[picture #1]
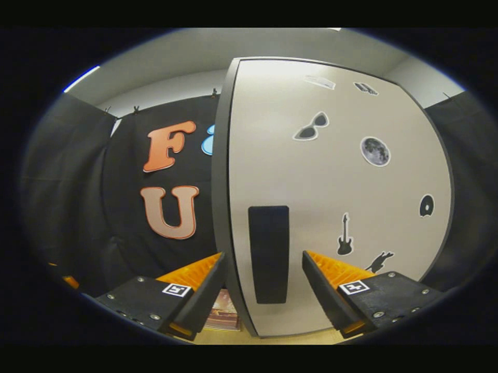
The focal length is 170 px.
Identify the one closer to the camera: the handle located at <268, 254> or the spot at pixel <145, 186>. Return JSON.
{"value": "handle located at <268, 254>"}
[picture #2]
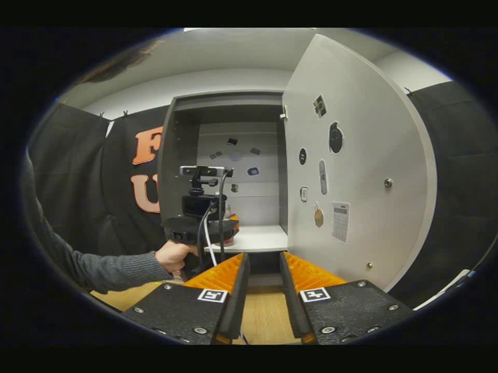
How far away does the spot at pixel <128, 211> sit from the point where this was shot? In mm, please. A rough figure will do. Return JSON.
{"value_mm": 953}
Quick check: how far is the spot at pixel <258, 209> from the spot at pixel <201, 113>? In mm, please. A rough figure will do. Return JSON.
{"value_mm": 617}
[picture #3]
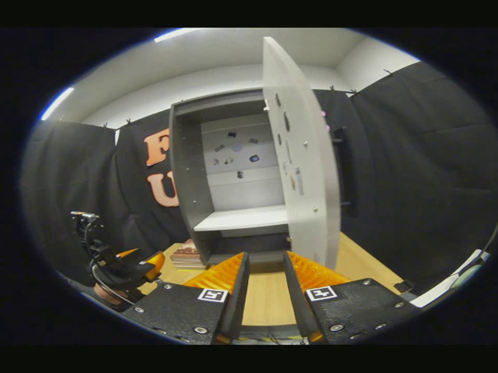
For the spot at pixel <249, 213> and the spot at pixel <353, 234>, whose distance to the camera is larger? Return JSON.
{"value": "spot at pixel <353, 234>"}
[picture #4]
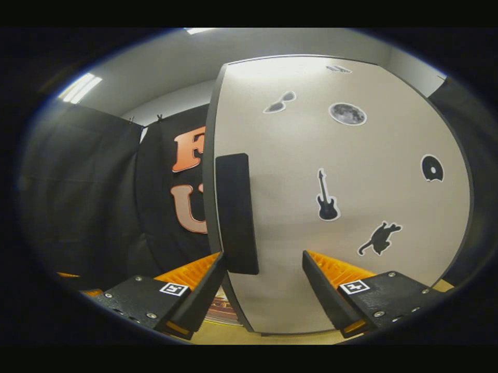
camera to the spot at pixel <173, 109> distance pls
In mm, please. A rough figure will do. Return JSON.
{"value_mm": 1687}
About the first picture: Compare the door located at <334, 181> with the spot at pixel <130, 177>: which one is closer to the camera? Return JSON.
{"value": "door located at <334, 181>"}
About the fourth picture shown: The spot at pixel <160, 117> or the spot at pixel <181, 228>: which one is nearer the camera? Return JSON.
{"value": "spot at pixel <181, 228>"}
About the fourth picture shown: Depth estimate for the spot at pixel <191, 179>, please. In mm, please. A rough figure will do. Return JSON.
{"value_mm": 923}
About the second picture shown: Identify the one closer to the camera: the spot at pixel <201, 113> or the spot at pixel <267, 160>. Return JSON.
{"value": "spot at pixel <201, 113>"}
